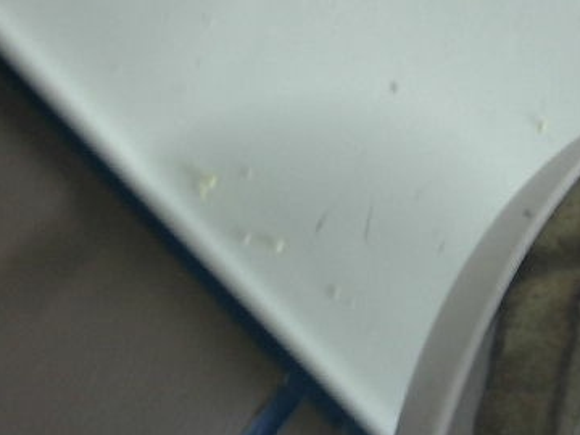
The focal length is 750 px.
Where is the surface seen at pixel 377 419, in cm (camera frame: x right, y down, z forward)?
(3.0, 6.8, 25.5)

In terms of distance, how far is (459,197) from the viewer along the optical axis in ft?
0.87

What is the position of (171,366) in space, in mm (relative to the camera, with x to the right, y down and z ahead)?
(-33, 42, 217)

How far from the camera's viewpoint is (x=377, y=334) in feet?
0.82

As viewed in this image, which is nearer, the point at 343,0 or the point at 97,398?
the point at 97,398

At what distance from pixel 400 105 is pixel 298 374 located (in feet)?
0.31

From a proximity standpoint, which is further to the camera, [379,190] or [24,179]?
[379,190]

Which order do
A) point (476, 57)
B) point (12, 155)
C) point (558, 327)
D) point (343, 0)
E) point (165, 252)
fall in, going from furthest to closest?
point (476, 57) > point (343, 0) > point (165, 252) > point (12, 155) > point (558, 327)

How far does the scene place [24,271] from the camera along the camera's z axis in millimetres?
194

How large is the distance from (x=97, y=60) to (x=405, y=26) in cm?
10.4

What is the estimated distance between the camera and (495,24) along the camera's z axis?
0.876ft

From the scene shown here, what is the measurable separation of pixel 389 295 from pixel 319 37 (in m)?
0.09

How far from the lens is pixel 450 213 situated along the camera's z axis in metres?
0.26

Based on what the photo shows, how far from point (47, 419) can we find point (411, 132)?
0.14 metres

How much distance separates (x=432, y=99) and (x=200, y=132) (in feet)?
0.29

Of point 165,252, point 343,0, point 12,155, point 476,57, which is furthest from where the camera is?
point 476,57

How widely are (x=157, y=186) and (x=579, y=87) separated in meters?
0.18

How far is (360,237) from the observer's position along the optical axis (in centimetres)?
24.3

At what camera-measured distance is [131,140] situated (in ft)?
0.66

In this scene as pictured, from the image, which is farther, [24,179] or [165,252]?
[165,252]

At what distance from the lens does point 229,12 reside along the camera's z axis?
213 mm

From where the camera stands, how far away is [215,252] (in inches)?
8.59

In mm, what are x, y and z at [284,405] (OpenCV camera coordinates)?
(-2, 58, 237)
